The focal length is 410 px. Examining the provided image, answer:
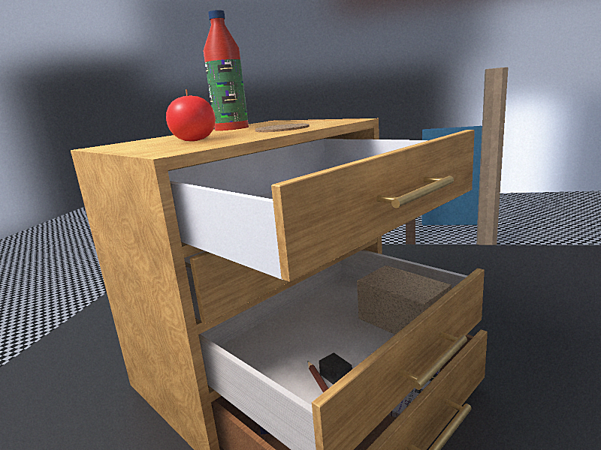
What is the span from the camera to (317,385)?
0.595m

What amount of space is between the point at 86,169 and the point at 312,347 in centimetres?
46.8

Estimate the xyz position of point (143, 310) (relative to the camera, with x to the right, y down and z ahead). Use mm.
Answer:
(-252, 137, 661)

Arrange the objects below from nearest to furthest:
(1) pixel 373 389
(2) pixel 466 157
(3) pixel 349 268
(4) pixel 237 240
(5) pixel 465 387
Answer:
(4) pixel 237 240, (1) pixel 373 389, (2) pixel 466 157, (5) pixel 465 387, (3) pixel 349 268

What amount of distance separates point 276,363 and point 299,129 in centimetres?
38.9

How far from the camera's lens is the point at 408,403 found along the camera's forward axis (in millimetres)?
690

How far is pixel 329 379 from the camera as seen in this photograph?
1.968ft

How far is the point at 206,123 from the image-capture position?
63.9 centimetres

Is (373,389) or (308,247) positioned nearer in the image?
(308,247)

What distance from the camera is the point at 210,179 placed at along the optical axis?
0.677m

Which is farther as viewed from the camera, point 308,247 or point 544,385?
point 544,385

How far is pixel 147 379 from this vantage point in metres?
0.748

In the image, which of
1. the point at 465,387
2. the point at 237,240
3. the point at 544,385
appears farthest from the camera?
the point at 544,385

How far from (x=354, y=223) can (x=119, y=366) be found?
27.99 inches

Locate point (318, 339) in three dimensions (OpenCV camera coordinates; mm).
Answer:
(30, 196, 706)

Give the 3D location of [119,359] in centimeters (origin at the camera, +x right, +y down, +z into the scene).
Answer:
(-40.7, 30.3, 93.0)

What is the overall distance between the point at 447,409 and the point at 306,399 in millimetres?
239

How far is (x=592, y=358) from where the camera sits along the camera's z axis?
80.0 centimetres

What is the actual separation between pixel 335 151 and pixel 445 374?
457mm

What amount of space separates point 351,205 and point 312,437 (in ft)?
0.851

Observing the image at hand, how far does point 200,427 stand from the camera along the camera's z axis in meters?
0.622

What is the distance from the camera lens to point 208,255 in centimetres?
54.9

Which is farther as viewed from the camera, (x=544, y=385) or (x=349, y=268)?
(x=349, y=268)
